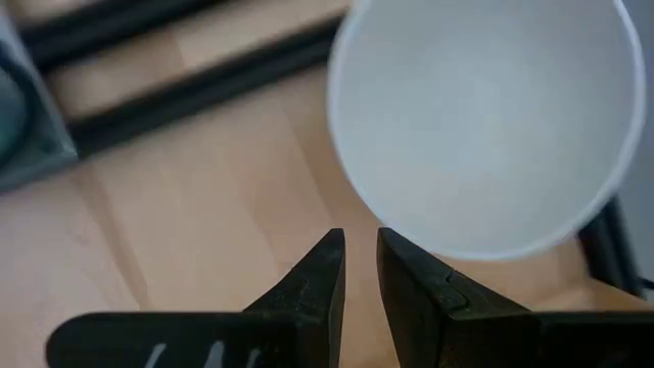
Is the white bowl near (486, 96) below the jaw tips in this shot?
no
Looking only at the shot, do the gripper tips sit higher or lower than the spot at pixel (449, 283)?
higher
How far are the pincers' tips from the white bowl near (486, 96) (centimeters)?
15.2
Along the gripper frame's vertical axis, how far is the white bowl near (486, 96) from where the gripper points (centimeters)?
up by 3.8
